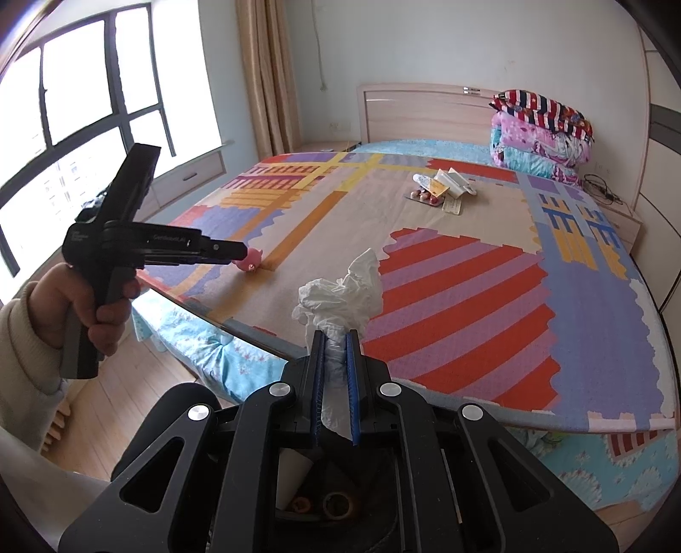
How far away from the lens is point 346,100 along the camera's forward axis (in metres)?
1.798

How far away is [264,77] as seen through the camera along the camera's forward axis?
140.2 cm

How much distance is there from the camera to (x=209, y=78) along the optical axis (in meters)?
1.186

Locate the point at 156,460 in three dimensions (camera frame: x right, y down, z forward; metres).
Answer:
(-0.049, 0.048, 0.043)

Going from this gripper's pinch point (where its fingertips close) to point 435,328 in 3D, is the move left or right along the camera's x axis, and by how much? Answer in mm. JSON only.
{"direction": "right", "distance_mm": 73}

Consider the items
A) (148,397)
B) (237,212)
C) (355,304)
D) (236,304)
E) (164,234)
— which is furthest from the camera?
(148,397)

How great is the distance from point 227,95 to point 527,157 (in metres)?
1.950

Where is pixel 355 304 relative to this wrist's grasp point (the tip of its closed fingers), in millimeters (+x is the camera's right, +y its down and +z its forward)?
(7, -23, 0)

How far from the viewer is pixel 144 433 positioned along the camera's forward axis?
11.44 inches

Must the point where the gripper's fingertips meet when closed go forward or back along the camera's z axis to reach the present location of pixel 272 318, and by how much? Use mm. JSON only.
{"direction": "forward", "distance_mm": 91}

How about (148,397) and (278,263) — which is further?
(148,397)

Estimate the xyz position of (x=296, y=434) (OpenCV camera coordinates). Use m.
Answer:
(-0.012, 0.044, 0.064)

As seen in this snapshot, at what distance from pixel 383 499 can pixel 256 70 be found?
2.121m

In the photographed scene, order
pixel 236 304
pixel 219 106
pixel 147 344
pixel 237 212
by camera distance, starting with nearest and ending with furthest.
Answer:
pixel 236 304 < pixel 237 212 < pixel 147 344 < pixel 219 106

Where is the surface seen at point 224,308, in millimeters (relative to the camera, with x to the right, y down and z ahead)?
(-111, 30, 236)

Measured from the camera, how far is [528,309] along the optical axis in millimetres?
185

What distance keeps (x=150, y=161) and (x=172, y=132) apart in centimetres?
225.4

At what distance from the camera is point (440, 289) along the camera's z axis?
0.220 m

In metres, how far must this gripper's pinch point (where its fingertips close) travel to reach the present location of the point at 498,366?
0.119

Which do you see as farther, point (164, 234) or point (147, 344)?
point (147, 344)

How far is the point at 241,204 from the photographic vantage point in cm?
42.2

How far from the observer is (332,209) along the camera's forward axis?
1.162ft

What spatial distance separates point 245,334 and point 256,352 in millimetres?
330

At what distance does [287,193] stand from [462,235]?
0.949 ft

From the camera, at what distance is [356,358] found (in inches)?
3.75

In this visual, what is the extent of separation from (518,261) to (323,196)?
289mm
